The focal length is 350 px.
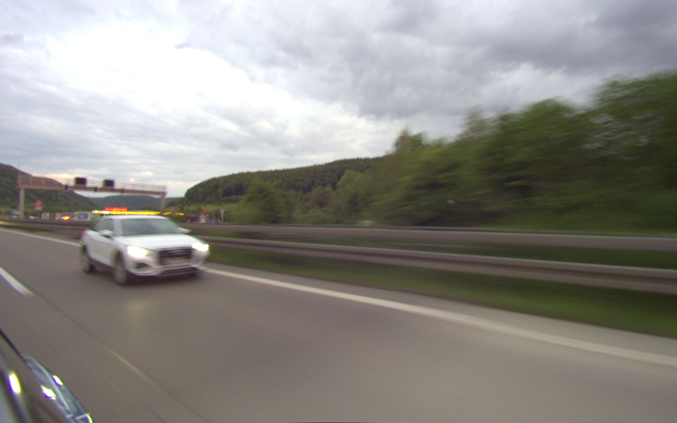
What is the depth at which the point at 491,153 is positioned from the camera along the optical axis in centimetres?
4559

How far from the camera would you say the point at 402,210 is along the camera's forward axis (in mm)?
39563

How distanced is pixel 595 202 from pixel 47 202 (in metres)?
63.0

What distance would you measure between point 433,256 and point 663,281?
324 centimetres

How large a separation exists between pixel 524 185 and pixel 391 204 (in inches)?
577

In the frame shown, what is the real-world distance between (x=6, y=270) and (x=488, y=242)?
12.3m

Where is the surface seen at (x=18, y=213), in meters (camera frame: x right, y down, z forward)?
(-43.41, 0.35, 48.59)

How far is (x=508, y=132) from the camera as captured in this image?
4033 cm

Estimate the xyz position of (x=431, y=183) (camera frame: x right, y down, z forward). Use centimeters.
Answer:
(1115, -297, 3975)

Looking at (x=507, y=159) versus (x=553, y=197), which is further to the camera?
(x=507, y=159)

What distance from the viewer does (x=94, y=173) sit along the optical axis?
2134 inches

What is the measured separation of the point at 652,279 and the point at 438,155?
36.8 meters

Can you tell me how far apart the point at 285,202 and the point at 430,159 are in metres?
39.5

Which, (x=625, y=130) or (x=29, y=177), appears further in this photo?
(x=29, y=177)

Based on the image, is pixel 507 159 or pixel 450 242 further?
pixel 507 159

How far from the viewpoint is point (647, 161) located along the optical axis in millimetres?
33112

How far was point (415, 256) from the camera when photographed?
7.00 meters

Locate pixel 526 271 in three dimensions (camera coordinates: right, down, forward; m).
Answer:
(3.11, 0.96, 5.65)

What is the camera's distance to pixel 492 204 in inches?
1350

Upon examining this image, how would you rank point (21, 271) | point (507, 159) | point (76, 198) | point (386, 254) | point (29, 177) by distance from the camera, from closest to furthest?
1. point (386, 254)
2. point (21, 271)
3. point (507, 159)
4. point (29, 177)
5. point (76, 198)

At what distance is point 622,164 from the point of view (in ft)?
106

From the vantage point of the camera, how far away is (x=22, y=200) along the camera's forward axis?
48674 mm

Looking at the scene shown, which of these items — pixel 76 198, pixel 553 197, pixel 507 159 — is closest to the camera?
pixel 553 197
